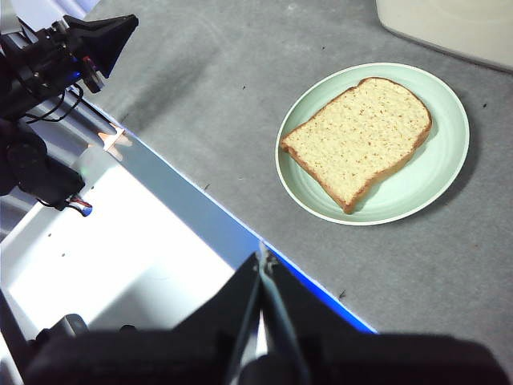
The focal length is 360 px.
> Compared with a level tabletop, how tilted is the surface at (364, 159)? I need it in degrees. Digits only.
4
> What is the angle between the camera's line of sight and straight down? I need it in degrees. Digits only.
32
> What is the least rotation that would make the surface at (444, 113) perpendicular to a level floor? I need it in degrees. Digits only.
46
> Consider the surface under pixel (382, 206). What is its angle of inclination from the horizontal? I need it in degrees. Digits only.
6
